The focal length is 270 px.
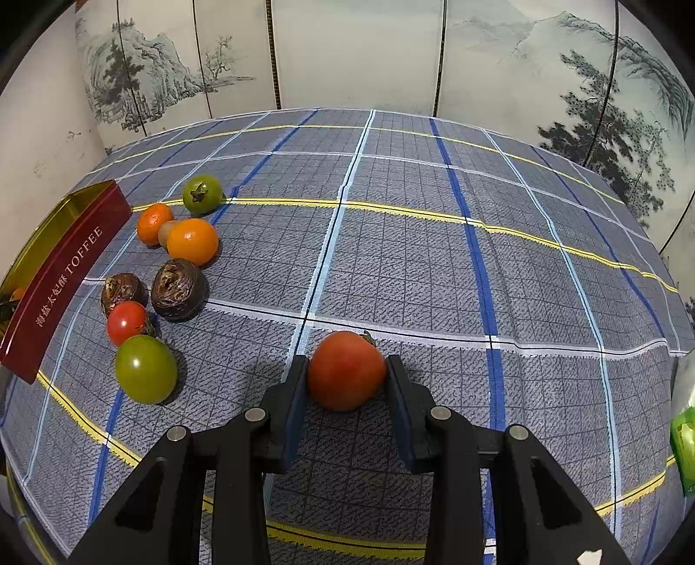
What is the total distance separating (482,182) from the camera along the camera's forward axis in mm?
243

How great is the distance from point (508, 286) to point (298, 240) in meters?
0.149

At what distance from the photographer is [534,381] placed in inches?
4.57

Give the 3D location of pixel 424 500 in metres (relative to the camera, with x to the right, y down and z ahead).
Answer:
(0.034, 0.089, 0.087)

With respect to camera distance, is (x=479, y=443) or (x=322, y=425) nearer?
(x=479, y=443)

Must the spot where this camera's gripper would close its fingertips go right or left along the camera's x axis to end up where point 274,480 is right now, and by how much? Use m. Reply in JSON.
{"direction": "left", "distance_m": 0.032}

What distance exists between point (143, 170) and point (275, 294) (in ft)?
1.296

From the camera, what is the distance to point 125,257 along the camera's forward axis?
184mm

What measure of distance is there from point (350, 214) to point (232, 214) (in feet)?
0.333

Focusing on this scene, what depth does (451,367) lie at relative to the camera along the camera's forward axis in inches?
4.90

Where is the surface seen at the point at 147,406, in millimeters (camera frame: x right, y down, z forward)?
(-111, 62, 110)

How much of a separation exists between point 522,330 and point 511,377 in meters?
0.034

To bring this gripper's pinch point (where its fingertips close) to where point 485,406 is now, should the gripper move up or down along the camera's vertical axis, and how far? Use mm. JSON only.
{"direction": "down", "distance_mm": 18}

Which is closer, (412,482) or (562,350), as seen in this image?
(412,482)

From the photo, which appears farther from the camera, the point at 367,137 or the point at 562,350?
the point at 367,137

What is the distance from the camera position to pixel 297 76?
0.606 m

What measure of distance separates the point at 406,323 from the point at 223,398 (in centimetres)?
10.4

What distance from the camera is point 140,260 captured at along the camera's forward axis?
179mm

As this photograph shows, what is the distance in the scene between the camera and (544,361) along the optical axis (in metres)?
0.122

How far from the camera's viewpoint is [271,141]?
312 millimetres

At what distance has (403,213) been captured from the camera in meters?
0.201

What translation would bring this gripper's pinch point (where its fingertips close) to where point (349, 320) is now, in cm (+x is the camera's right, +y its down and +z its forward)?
(0.1, -2.3, 1.5)

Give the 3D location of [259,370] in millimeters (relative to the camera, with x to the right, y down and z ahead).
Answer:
(-43, 38, 127)

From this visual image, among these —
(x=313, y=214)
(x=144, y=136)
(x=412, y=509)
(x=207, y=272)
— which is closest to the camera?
(x=412, y=509)

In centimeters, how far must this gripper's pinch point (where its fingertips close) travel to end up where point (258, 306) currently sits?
6.4

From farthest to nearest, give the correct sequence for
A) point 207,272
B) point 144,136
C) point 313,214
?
point 144,136
point 313,214
point 207,272

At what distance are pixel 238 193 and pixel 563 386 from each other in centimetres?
29.9
